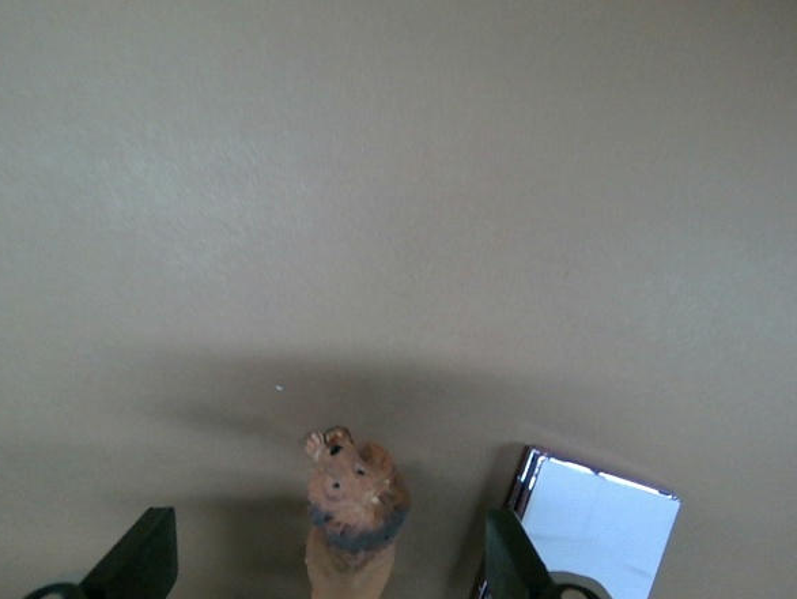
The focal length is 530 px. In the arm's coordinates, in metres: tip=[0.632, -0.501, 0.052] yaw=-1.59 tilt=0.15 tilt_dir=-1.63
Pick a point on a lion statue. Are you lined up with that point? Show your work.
Lion statue: pixel (352, 532)
Spot straight below the gripper: (333, 521)
Gap right in the picture ≈ 0.005 m
Gap up in the picture ≈ -0.001 m
Picture right, in the arm's axes = (cos(yaw), sin(yaw)) = (cos(-1.59), sin(-1.59)) = (-0.019, -1.000)
Picture up, in the arm's axes = (-sin(yaw), cos(yaw)) = (1.000, -0.019)
Move = gap right × picture right + gap up × picture up = 0.005 × (-0.019, -1.000) + (-0.001) × (1.000, -0.019) = (-0.001, -0.005) m
New position = tip + move = (0.632, -0.501) + (-0.001, -0.005) = (0.631, -0.506) m
Length of the move = √((-0.001)² + (-0.005)²) = 0.005 m
Lined up (within 0.02 m)? 0.005 < 0.02, so yes
